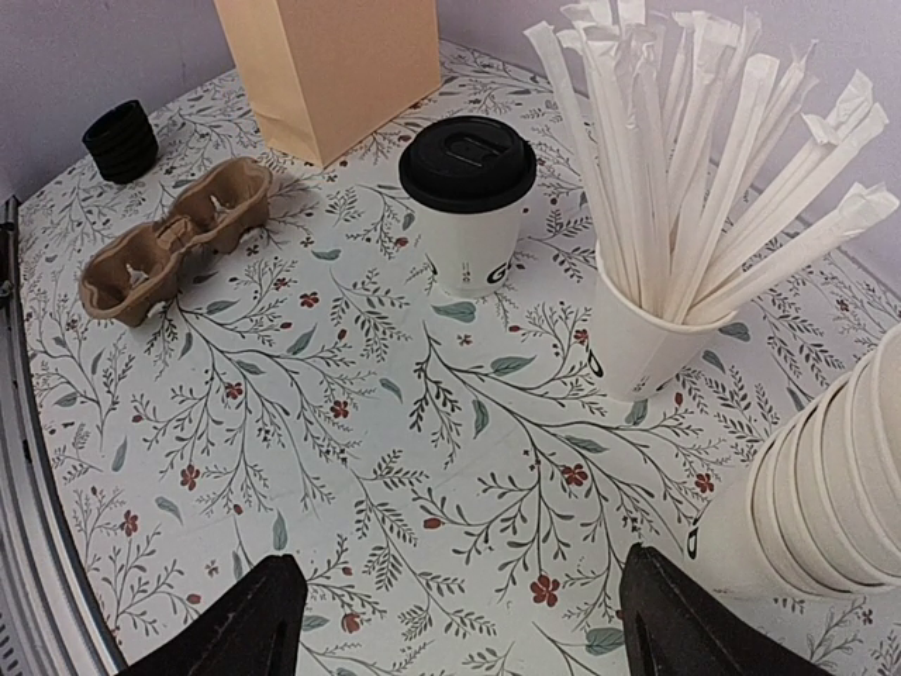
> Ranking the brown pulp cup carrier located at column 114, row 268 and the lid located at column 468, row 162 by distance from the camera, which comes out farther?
The brown pulp cup carrier is more distant.
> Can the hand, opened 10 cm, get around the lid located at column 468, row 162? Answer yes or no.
Yes
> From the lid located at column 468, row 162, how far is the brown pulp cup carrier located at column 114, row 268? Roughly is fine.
~35 cm
